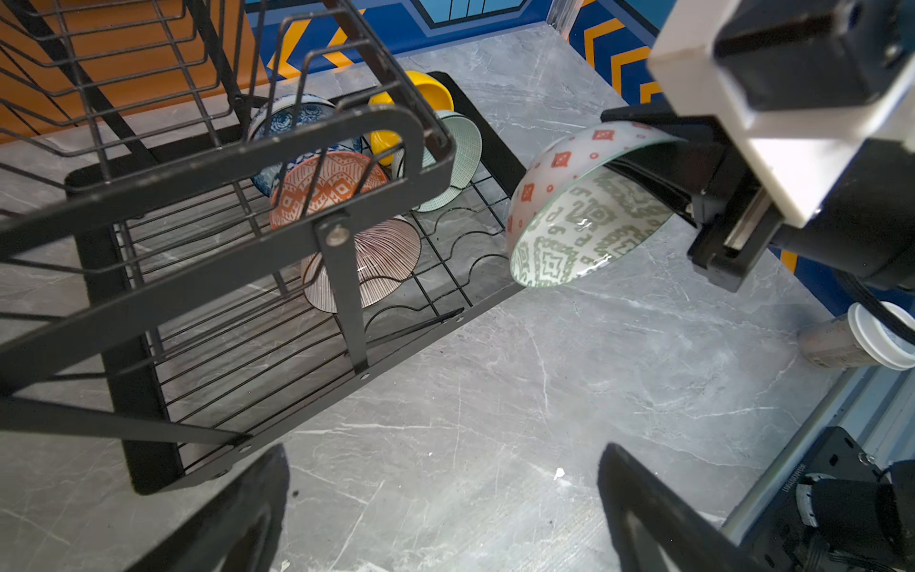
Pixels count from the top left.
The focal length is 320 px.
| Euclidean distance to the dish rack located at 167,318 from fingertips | 9 centimeters |
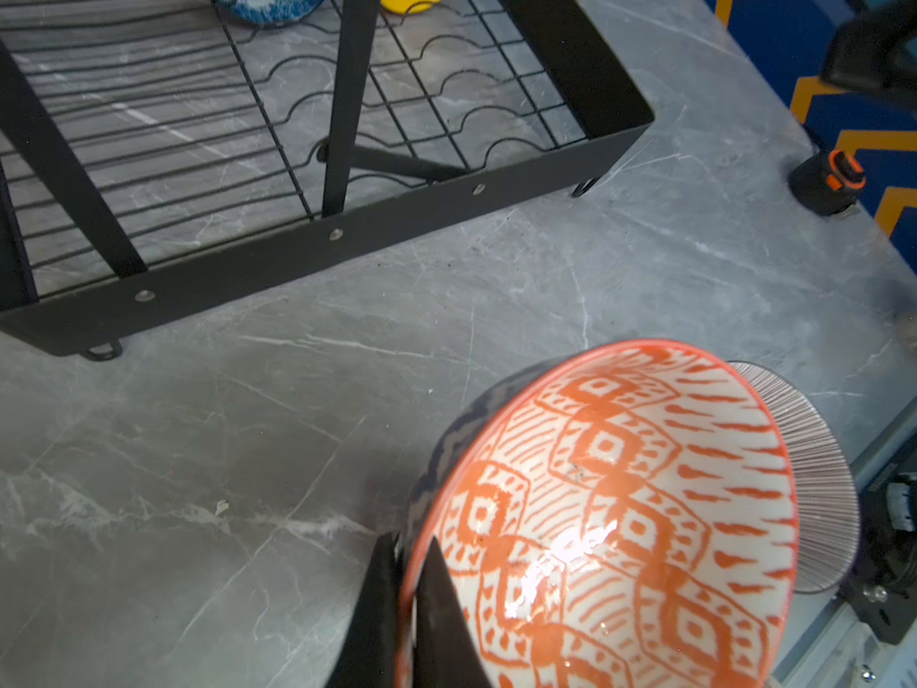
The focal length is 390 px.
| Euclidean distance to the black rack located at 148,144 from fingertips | 30 centimeters |
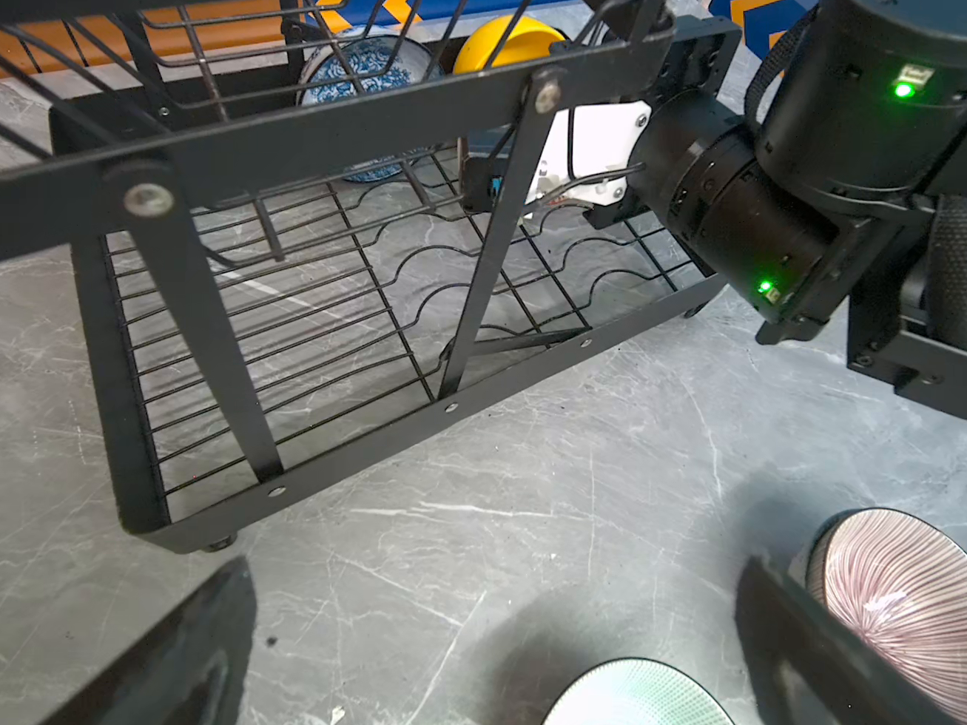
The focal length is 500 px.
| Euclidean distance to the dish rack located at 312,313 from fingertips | 30 centimeters |
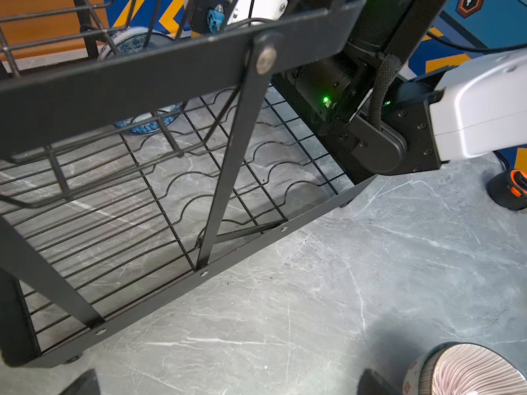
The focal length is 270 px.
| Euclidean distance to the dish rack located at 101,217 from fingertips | 27 centimeters |
